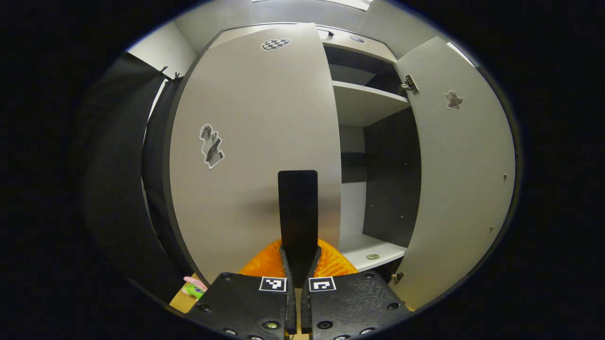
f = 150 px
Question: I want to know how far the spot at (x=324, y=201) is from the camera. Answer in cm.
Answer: 20.4 cm

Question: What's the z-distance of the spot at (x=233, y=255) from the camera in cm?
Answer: 18.6 cm

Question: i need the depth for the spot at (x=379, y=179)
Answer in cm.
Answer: 44.2 cm

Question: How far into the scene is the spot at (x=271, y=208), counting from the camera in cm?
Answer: 19.4 cm

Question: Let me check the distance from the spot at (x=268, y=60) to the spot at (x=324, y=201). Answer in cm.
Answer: 28.4 cm

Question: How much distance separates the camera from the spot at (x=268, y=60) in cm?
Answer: 19.0 cm

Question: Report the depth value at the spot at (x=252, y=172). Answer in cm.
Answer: 19.0 cm

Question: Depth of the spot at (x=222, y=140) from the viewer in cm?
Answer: 18.2 cm

